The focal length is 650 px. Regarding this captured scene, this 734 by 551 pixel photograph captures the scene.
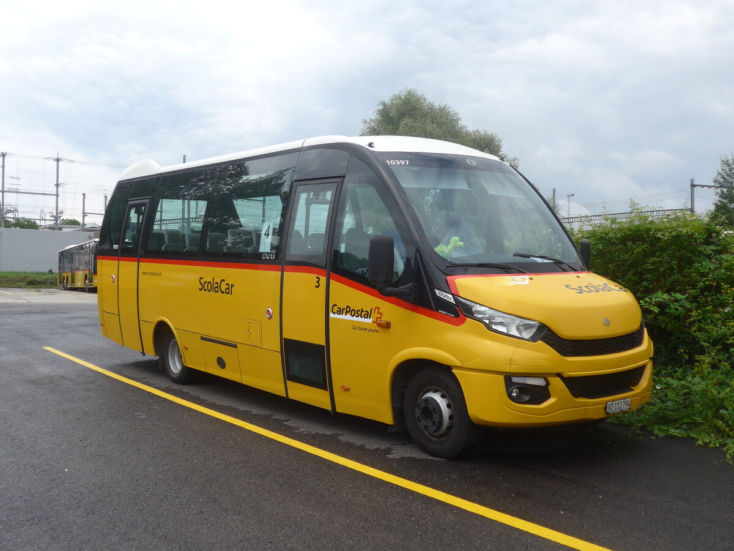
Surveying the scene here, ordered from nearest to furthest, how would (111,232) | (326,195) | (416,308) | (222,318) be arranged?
(416,308), (326,195), (222,318), (111,232)

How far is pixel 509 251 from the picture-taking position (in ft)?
18.0

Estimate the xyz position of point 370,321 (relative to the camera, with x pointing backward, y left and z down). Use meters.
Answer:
(-5.54, -0.03, 0.39)

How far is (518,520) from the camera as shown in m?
4.07

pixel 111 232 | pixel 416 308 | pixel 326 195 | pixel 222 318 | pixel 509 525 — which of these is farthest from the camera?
pixel 111 232

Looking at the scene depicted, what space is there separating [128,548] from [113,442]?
2.33 m

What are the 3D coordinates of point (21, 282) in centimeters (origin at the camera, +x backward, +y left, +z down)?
(-4291, 2272, 46)

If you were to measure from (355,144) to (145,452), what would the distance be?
10.8 ft

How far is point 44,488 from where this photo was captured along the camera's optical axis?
478cm

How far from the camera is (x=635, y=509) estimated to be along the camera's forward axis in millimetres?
4219

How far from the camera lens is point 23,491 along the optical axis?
4719 millimetres

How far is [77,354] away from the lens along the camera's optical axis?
11.1 meters

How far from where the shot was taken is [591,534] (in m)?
3.85

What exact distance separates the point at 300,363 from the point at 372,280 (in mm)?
1578

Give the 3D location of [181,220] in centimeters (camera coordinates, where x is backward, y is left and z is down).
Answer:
(-849, 241, -71)

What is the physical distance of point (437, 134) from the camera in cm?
3994

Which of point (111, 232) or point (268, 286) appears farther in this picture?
point (111, 232)

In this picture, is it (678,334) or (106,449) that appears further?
(678,334)

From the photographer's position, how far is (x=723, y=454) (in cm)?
527

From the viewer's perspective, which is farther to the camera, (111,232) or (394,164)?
(111,232)

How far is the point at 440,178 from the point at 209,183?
3522 millimetres

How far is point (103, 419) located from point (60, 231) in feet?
241

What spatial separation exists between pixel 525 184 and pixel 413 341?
2.28 meters
